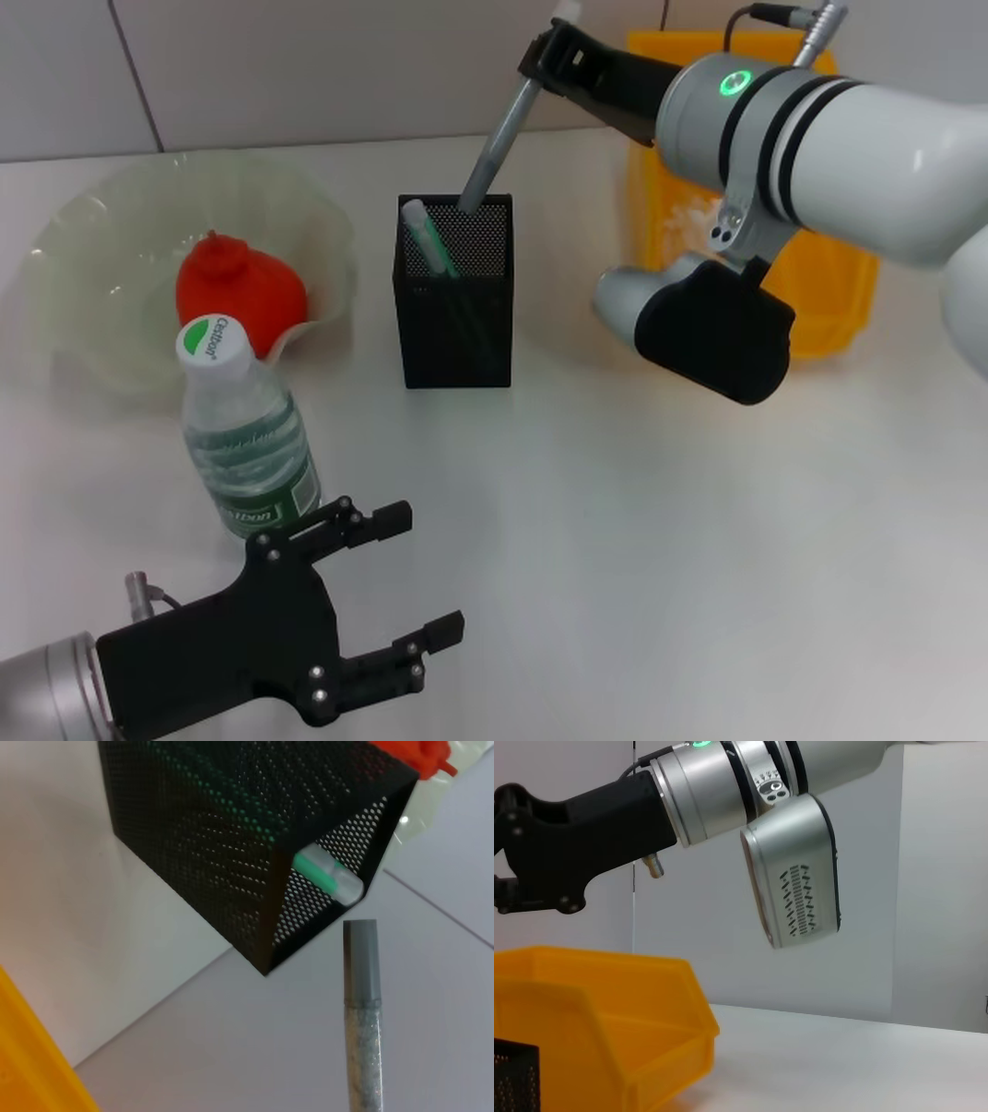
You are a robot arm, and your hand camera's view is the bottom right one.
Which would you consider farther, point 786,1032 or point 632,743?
point 632,743

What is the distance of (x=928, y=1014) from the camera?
2.454 meters

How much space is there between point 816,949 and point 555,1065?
0.472 metres

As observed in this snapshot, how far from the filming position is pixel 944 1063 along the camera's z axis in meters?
0.612

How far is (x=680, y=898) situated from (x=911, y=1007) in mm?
1856

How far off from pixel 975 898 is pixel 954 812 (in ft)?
1.203

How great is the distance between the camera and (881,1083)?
21.62 inches

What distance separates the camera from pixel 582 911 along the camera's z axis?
767mm

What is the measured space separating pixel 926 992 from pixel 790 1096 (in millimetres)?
2075

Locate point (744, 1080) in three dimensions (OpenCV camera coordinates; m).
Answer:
(0.003, 0.150, 0.549)

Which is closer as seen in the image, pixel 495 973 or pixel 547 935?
pixel 495 973

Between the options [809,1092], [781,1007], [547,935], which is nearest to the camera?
[809,1092]

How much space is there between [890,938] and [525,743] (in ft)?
1.733

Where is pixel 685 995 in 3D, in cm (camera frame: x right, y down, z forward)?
(-4.9, 6.2, 50.2)

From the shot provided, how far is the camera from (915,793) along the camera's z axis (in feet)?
7.804

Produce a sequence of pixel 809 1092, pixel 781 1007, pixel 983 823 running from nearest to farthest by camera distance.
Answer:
pixel 809 1092, pixel 781 1007, pixel 983 823

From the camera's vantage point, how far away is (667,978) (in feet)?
1.669

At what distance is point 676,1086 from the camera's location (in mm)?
441

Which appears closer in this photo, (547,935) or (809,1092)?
(809,1092)

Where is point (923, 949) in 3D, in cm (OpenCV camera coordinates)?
(78.2, 9.6, 242.7)

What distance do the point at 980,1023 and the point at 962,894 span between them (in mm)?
543

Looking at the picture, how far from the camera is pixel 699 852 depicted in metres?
0.848

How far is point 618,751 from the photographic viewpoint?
32.67 inches
